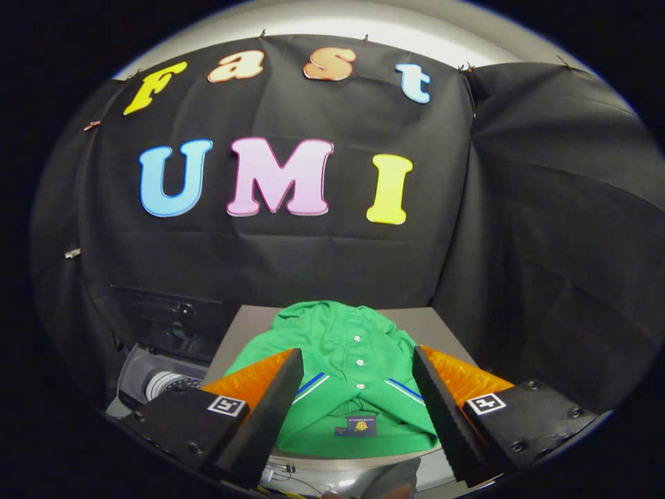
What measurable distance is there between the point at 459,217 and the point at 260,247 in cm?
76.3

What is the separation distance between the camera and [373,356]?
261 millimetres

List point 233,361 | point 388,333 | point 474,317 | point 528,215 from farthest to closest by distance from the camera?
point 474,317, point 528,215, point 388,333, point 233,361

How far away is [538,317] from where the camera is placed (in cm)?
43.6

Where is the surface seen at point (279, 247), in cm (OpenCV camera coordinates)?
(-18.9, -0.8, 79.4)

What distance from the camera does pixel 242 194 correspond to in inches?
28.06

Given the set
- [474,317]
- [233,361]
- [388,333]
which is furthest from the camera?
[474,317]

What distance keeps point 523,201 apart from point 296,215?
2.493 ft

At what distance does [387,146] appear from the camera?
74.7cm

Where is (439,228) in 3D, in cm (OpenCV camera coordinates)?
(42.1, -10.1, 82.5)

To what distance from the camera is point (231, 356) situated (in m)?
0.27

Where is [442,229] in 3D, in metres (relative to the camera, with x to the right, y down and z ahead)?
(0.436, -0.095, 0.824)

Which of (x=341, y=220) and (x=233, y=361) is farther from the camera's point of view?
(x=341, y=220)

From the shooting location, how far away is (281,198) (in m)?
0.74

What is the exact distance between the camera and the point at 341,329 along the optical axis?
31.0 cm

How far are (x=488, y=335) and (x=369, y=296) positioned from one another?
522mm

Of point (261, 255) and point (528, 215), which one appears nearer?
point (528, 215)

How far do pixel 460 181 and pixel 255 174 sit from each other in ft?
2.50

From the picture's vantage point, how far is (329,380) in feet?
0.75

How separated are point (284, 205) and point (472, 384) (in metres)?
0.76

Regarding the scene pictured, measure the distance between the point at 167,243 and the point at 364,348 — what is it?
0.82 m

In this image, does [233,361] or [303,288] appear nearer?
[233,361]

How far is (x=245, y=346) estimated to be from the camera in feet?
0.90
